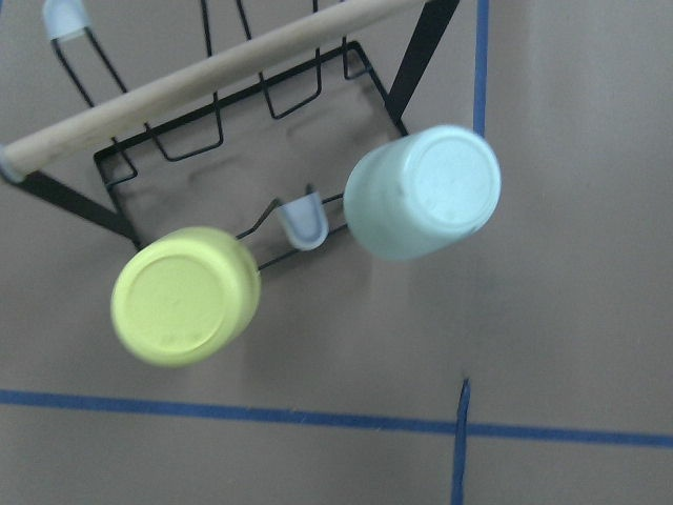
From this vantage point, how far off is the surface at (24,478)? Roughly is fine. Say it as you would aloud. three hundred fifty millimetres
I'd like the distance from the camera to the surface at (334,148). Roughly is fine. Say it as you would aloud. three hundred ninety-six millimetres
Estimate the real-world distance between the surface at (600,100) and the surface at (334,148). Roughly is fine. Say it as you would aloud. two hundred thirty-two millimetres
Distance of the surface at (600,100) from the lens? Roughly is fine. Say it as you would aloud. four hundred fifteen millimetres
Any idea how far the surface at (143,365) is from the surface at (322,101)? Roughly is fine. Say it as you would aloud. two hundred fifty millimetres
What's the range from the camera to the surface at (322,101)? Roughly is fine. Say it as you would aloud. four hundred one millimetres
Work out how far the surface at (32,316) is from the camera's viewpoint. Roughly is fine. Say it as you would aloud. three hundred sixty-seven millimetres
